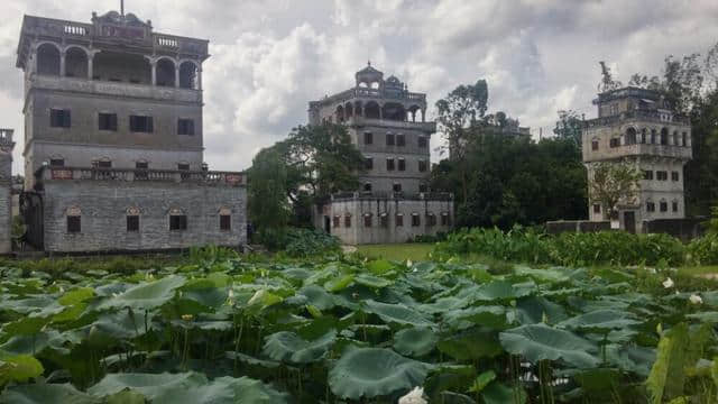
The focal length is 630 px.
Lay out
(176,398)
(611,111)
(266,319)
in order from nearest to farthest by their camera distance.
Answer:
(176,398), (266,319), (611,111)

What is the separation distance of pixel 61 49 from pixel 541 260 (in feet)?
83.9

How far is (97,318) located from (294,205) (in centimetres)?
4545

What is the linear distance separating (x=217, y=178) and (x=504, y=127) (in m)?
32.9

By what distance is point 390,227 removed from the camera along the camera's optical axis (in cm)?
4919

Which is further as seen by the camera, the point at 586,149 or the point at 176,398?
the point at 586,149

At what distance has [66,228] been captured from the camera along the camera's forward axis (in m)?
29.8

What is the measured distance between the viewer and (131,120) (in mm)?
33750

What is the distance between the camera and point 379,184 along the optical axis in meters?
54.7

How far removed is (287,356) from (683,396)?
7.43 ft

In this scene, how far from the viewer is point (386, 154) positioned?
54.8 metres

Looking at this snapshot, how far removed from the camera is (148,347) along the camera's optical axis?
443cm

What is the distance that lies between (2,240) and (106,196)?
4.81 meters

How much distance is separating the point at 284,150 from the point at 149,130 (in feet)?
54.2

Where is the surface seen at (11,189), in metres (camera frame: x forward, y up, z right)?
(30.47, 0.62, -16.73)

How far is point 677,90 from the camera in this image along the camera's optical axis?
53.6 meters

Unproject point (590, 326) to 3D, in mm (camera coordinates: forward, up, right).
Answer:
(4109, -806, 1506)

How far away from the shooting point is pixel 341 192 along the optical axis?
161ft

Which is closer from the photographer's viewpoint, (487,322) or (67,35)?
(487,322)

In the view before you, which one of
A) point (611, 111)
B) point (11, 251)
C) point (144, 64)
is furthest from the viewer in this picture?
point (611, 111)

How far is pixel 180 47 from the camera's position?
3478cm

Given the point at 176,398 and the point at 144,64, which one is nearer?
the point at 176,398

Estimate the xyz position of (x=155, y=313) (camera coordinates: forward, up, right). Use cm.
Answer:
(461, -81, -149)
